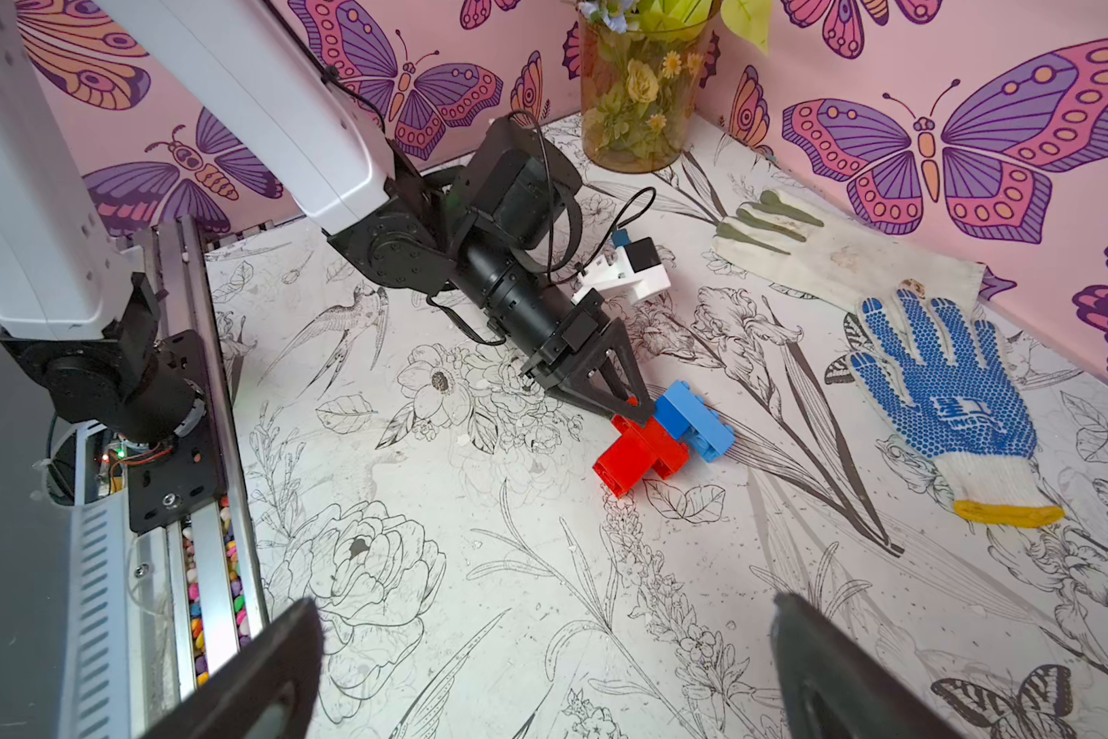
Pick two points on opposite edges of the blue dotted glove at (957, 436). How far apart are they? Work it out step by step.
Actual span ≈ 21.5 cm
Opposite edges: (901, 289), (991, 523)
Span in pixels = √((991 - 901)² + (523 - 289)²) = 251 px
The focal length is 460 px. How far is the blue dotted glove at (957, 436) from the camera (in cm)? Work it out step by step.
Distance = focal length · actual span / span in pixels = 460 · 21.5 / 251 = 39.4 cm
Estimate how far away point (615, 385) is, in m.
0.41
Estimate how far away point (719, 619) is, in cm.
32.7
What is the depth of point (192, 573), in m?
0.36
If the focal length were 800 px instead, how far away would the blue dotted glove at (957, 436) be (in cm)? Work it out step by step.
Distance = focal length · actual span / span in pixels = 800 · 21.5 / 251 = 68.5 cm
